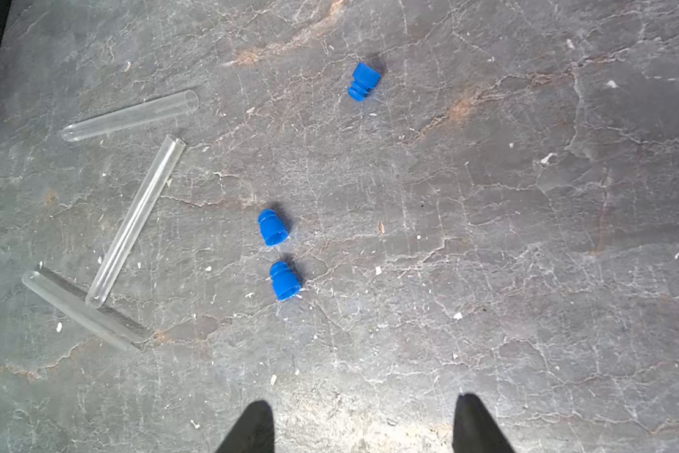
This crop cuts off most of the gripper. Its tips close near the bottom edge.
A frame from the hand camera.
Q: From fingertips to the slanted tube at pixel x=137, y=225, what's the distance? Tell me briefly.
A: 30.5 cm in a straight line.
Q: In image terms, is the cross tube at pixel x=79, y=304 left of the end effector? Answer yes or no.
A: Yes
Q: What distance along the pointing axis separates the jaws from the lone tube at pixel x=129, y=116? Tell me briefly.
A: 27.4 cm in the pointing direction.
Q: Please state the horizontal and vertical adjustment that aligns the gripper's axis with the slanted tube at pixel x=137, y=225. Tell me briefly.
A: Move the gripper 18.4 cm left and 8.1 cm down.
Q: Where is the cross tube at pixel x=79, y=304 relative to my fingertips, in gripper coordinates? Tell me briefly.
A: Shift 23.8 cm left, 14.1 cm down and 20.8 cm forward.
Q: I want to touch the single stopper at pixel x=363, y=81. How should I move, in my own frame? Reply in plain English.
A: 0.1 cm right, 3.4 cm up and 20.0 cm forward in the gripper frame.
